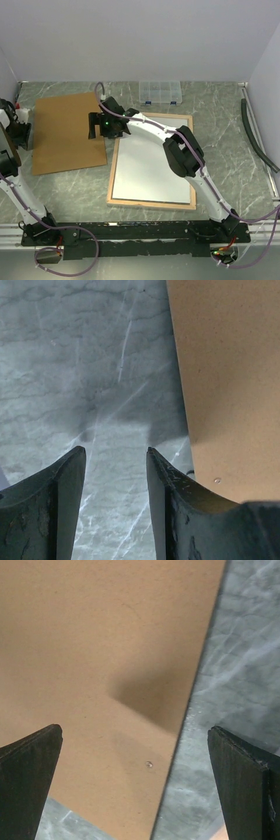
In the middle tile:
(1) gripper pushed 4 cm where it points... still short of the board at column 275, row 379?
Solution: No.
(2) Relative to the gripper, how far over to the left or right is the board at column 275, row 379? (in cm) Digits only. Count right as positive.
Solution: 8.2
